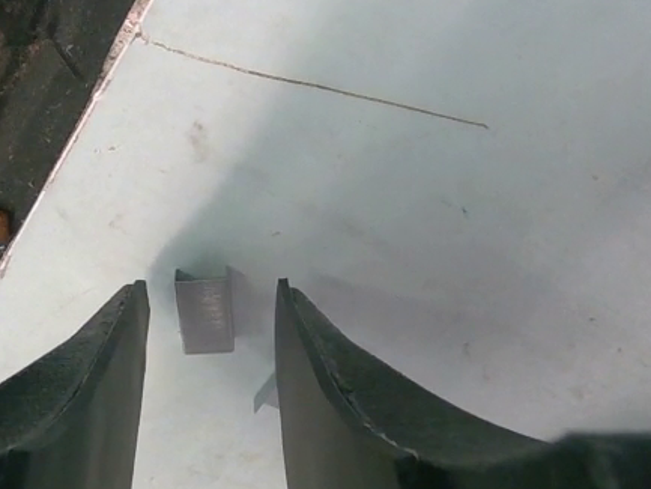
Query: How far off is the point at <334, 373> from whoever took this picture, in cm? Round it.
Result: The camera is 9 cm from the point at <334, 373>.
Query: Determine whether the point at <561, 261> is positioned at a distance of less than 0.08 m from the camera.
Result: no
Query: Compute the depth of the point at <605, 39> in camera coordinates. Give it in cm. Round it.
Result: 14 cm, roughly.
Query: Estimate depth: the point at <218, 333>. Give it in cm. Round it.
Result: 16 cm or so.
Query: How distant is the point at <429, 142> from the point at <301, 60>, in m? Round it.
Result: About 0.03 m, straight-line.
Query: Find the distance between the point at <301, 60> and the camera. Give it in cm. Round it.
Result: The point at <301, 60> sits about 13 cm away.
